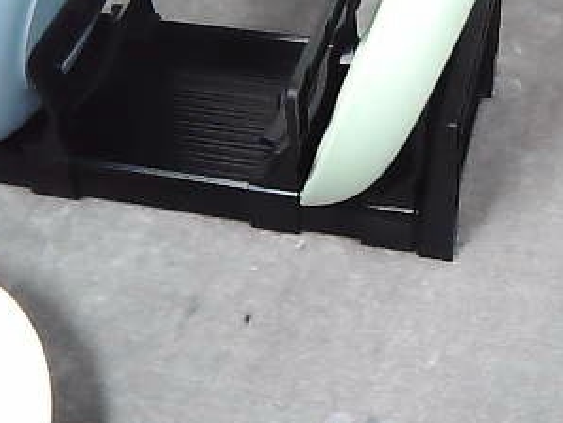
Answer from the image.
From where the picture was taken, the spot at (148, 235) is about 393 mm away.
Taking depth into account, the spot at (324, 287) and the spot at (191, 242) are 66 mm apart.
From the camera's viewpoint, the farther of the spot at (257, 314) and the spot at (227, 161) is the spot at (227, 161).
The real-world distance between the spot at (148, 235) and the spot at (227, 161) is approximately 52 mm.
